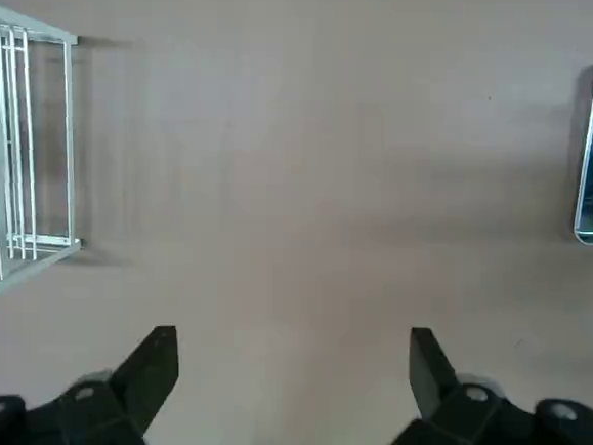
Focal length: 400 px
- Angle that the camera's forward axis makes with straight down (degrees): 14
